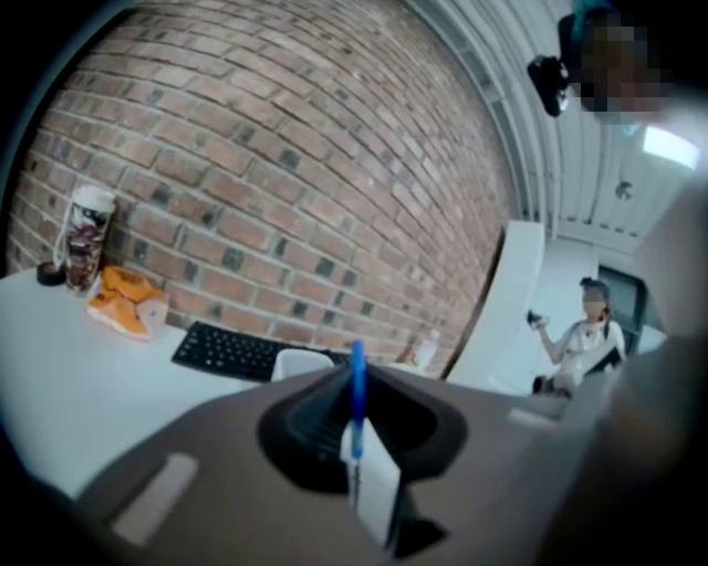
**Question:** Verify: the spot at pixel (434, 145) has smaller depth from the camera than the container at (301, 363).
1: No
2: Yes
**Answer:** 1: No

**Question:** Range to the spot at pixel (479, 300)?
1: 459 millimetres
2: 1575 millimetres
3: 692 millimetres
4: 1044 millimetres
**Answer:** 4: 1044 millimetres

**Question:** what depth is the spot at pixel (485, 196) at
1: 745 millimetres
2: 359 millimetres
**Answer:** 1: 745 millimetres

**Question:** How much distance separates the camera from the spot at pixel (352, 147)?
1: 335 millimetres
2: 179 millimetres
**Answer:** 1: 335 millimetres

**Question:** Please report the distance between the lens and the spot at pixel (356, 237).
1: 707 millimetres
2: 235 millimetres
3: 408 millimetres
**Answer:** 3: 408 millimetres

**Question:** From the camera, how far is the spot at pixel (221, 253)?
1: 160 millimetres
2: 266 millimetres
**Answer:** 2: 266 millimetres

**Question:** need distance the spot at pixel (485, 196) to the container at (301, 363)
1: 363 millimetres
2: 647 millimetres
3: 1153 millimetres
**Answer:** 3: 1153 millimetres

